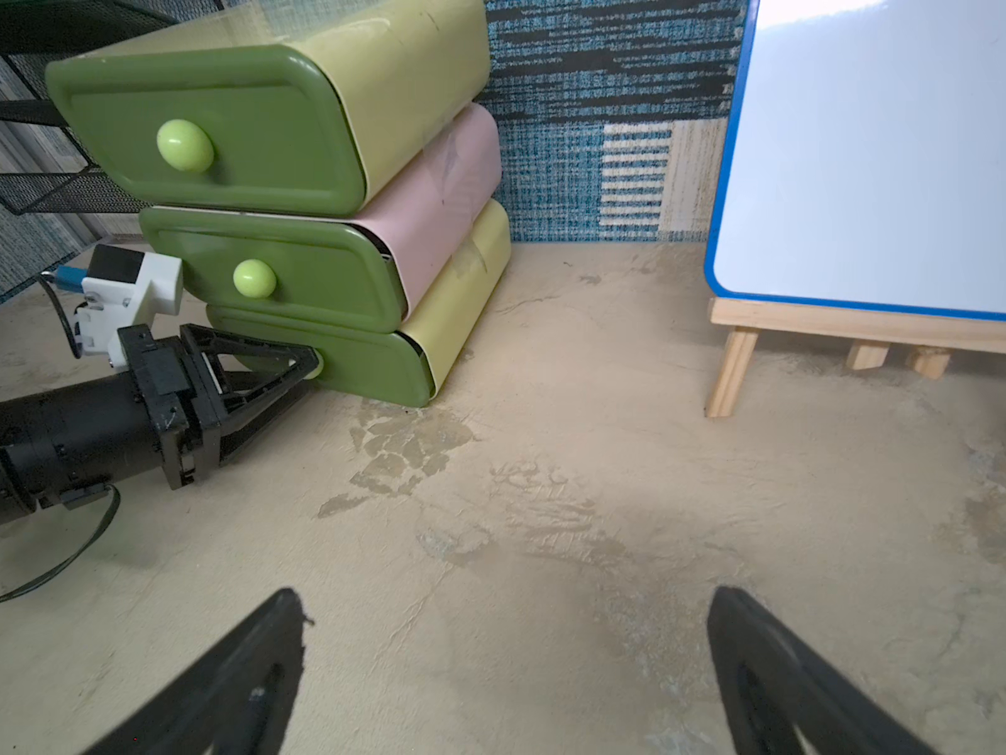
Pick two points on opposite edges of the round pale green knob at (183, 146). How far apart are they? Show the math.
Physical size ≈ 2.5 cm
Edges: (168, 163), (201, 129)
Size in pixels = √((201 − 168)² + (163 − 129)²) = 47 px
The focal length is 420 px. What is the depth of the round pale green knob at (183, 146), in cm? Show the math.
Depth = focal length × physical size ÷ size in pixels = 420 × 2.5 ÷ 47 = 22.3 cm
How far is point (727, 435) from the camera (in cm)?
29.9
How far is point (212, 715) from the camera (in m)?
0.067
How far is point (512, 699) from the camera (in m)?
0.210
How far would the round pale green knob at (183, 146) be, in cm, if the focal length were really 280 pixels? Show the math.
Depth = focal length × physical size ÷ size in pixels = 280 × 2.5 ÷ 47 = 14.9 cm
